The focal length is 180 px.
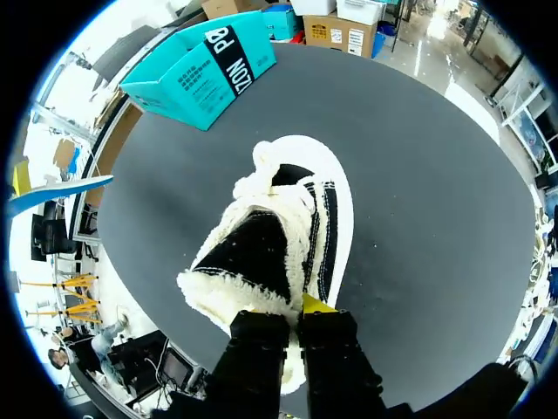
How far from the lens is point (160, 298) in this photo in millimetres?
243

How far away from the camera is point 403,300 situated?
7.52 inches

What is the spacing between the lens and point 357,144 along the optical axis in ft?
0.763

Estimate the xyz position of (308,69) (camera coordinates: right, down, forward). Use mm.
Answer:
(35, -307, 273)

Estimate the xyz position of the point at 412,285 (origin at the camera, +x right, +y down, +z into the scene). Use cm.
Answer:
(16.0, 8.2, 19.2)

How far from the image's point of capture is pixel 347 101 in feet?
0.811

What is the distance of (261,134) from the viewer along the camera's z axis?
257 mm

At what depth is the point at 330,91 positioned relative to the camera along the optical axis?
255 mm

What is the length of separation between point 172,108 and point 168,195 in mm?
160

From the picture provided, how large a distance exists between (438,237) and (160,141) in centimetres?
54.2

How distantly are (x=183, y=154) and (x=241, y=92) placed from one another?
16.2 centimetres

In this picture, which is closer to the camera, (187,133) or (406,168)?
(406,168)

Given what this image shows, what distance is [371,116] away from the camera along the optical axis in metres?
0.237

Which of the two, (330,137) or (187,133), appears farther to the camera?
(187,133)

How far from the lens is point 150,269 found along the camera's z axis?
255 mm

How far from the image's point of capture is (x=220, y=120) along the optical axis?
0.277 meters

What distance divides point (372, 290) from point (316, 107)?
0.280 meters

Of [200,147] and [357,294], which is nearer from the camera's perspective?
[357,294]

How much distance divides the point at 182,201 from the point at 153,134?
0.795 feet

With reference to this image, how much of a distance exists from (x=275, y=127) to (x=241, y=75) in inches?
5.54

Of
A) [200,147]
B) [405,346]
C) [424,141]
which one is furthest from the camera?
[200,147]

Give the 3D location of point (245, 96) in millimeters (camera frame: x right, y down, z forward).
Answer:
(-86, -237, 279)

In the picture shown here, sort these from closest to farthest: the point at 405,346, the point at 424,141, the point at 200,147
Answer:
the point at 405,346 < the point at 424,141 < the point at 200,147
